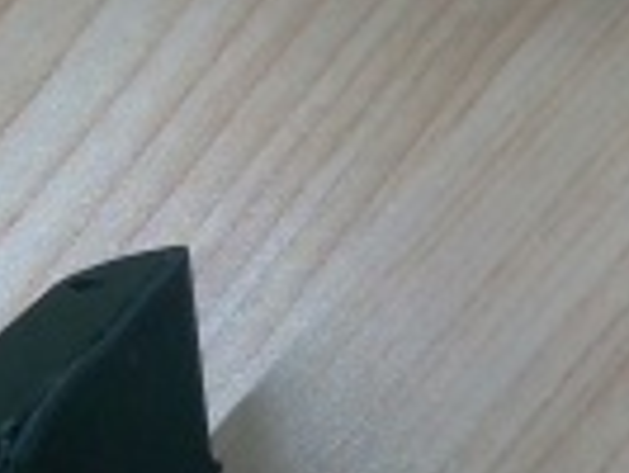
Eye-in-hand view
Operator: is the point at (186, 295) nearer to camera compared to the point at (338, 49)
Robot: Yes
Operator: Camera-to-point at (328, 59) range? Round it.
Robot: 13 cm
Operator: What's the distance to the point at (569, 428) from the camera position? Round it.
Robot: 10 cm
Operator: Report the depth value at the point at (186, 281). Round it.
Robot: 9 cm
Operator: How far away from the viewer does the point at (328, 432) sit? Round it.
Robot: 10 cm
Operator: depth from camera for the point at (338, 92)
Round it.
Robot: 13 cm
